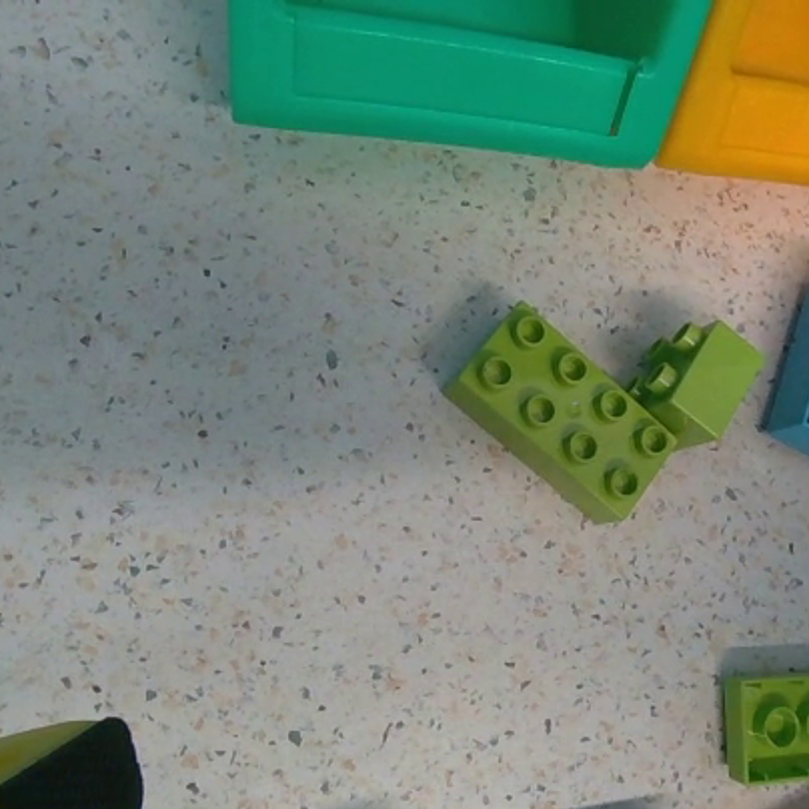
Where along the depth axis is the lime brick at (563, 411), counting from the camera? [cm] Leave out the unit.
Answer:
22.3
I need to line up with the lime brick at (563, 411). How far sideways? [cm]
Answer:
right by 1.5
